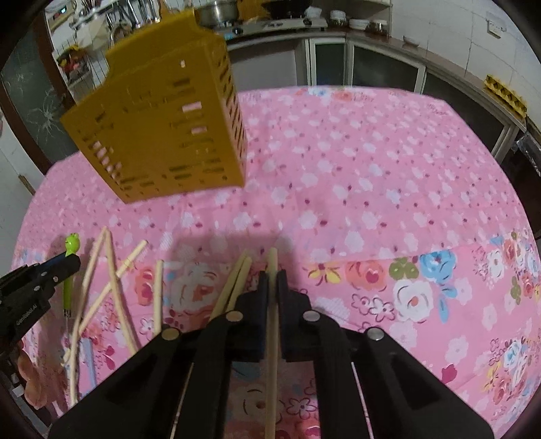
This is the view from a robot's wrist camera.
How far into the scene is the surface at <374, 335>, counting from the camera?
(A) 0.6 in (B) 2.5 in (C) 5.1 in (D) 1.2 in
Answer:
(B)
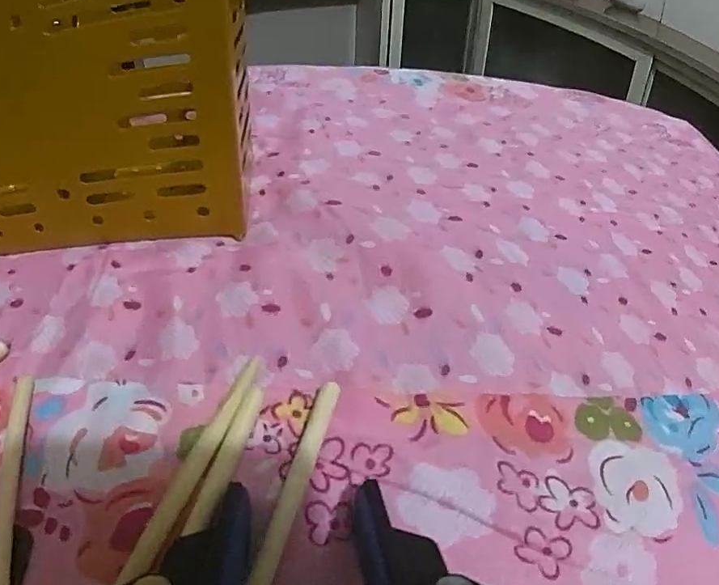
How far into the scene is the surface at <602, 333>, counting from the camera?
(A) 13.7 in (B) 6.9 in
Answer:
(B)
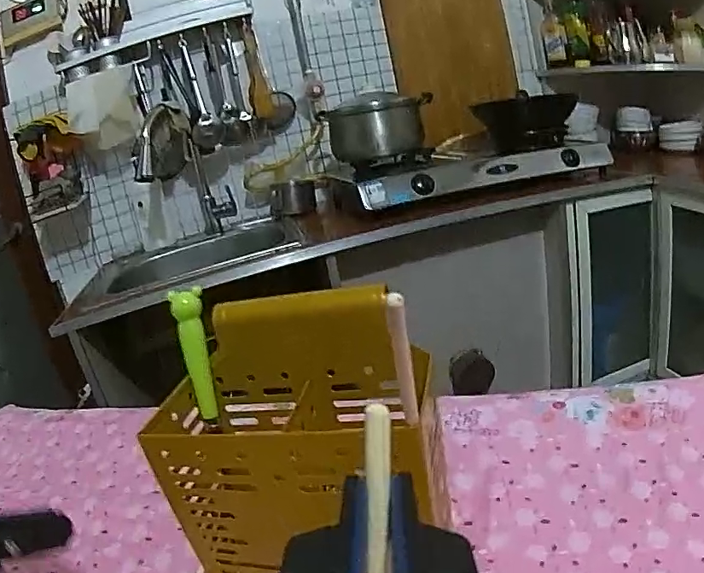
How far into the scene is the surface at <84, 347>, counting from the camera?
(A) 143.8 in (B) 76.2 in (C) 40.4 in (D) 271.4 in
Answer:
(C)
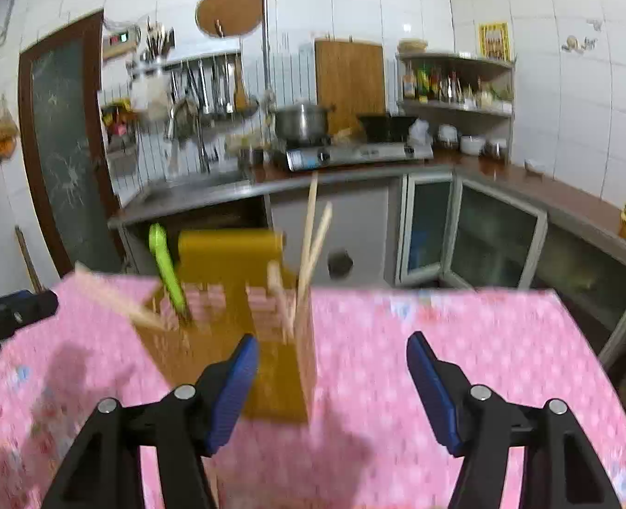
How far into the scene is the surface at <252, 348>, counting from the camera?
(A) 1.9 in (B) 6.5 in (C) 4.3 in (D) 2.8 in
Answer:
(C)
